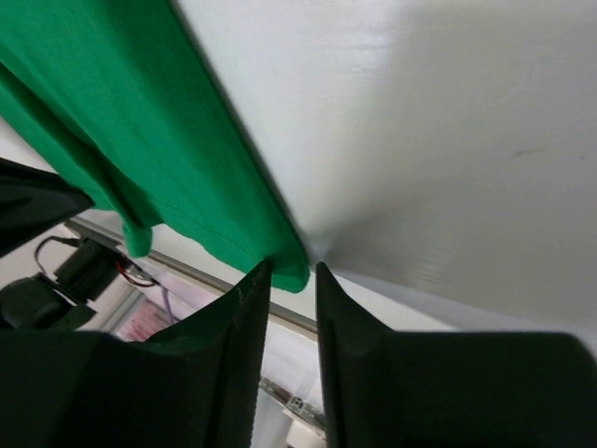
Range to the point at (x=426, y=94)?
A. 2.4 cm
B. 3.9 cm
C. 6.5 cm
C
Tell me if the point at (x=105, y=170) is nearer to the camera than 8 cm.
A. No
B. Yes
A
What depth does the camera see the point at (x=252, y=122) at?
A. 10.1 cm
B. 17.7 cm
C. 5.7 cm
A
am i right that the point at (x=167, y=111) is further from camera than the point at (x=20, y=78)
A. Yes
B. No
B
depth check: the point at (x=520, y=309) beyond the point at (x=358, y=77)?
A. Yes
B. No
A
